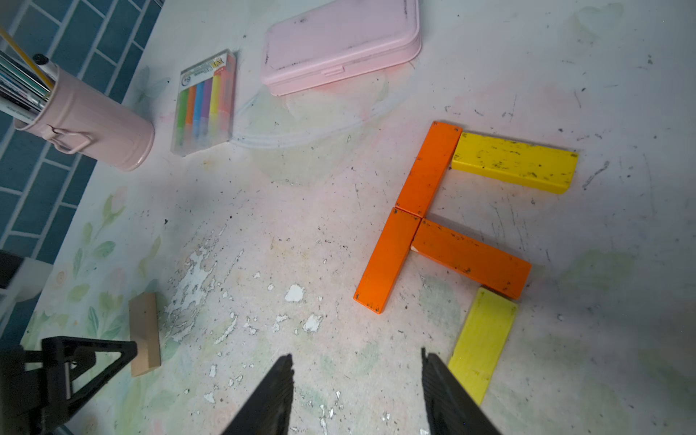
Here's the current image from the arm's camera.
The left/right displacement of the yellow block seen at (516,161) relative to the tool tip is 5.4 in right.
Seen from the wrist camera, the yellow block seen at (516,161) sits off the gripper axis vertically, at 1.6 in up.
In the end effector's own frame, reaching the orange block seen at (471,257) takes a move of 3.9 in right, 1.0 in down and 4.3 in forward.
